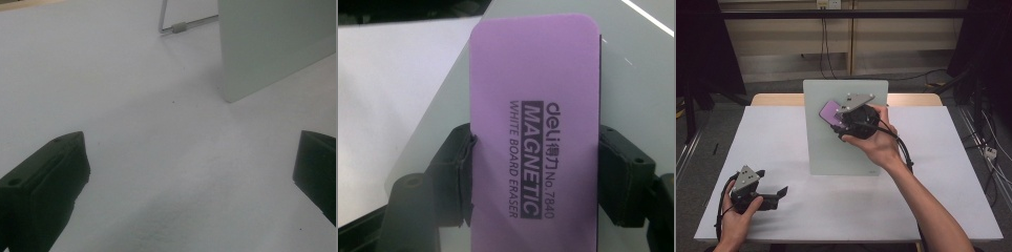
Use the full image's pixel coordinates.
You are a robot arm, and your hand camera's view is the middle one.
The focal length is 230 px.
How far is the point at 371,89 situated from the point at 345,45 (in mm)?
101

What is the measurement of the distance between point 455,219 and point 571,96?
0.194 feet

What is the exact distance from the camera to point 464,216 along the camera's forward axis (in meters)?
0.077

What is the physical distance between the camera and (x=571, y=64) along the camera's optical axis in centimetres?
8.3

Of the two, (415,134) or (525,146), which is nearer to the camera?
(525,146)

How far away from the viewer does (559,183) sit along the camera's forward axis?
0.279ft

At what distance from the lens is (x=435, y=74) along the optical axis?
383 mm

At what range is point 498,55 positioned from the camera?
0.088 metres

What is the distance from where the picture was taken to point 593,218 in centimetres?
8.4

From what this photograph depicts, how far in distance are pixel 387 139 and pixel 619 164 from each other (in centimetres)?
29.1

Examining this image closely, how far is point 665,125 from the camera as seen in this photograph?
0.110 metres

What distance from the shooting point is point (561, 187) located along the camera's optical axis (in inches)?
3.34

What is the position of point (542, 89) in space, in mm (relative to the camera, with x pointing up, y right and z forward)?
(14, 14, 85)

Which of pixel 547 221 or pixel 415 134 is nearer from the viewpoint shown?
pixel 547 221

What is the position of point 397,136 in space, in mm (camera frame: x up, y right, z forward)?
(-13, -142, 301)

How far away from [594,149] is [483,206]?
0.048 metres

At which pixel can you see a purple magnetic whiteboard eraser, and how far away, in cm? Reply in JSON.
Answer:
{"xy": [535, 126], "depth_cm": 8.6}
